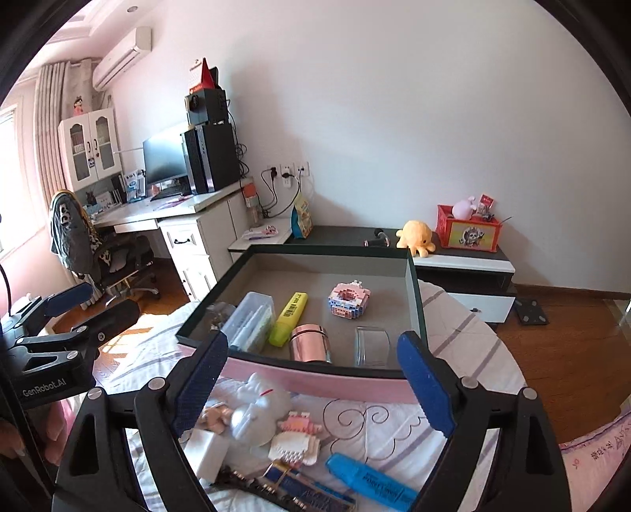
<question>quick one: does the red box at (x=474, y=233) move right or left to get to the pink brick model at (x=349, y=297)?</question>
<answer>left</answer>
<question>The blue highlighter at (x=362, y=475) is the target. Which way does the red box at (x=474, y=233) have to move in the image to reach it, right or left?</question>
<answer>left</answer>
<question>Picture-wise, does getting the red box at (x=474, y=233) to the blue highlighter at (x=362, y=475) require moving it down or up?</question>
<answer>down</answer>
